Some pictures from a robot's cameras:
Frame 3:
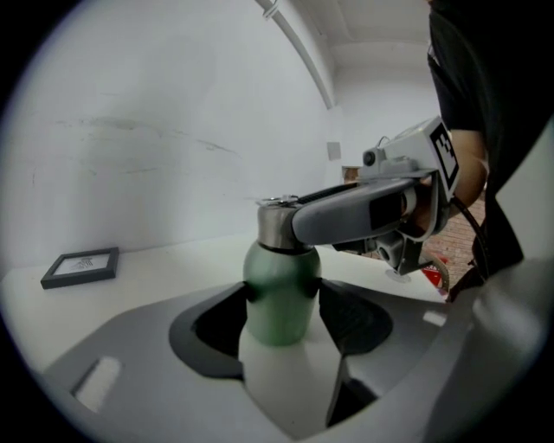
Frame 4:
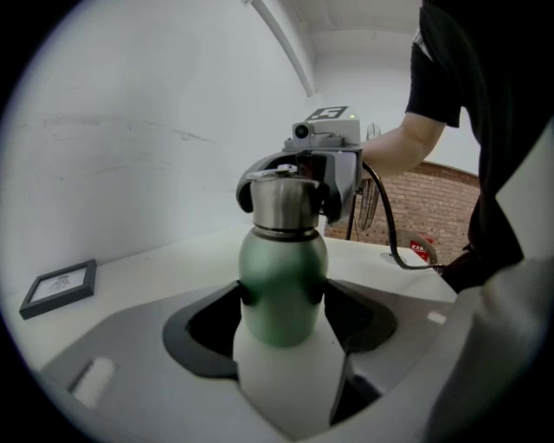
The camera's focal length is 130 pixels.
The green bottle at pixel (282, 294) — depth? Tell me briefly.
It's 9 cm away.

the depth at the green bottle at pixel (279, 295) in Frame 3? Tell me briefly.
Roughly 9 cm from the viewpoint.

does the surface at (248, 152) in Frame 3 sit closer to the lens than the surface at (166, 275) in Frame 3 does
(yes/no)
no

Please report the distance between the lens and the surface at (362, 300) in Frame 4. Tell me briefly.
It's 7 cm away.

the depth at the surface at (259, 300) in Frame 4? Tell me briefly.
It's 9 cm away.

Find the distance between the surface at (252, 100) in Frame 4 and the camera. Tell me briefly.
The camera is 44 cm from the surface at (252, 100) in Frame 4.

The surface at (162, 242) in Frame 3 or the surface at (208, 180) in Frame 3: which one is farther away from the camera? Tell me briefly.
Probably the surface at (208, 180) in Frame 3.

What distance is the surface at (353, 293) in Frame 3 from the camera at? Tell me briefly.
It's about 8 cm away.

